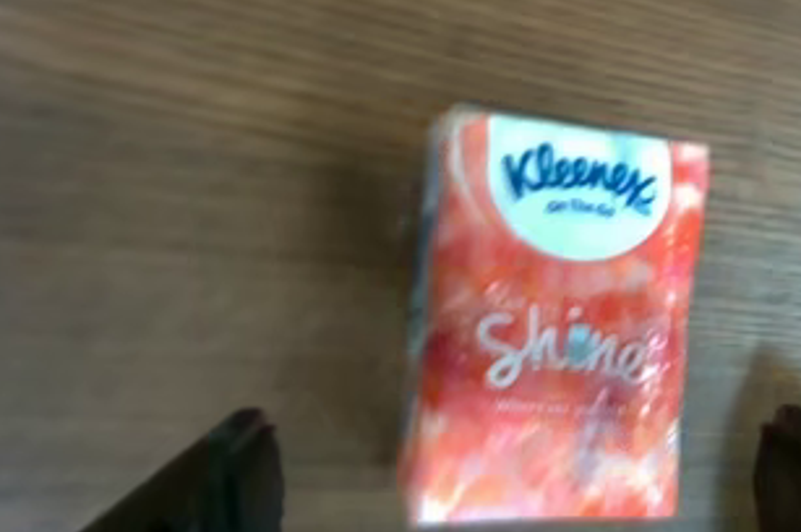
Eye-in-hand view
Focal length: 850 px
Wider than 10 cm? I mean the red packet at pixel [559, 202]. no
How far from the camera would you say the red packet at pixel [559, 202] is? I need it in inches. 5.9
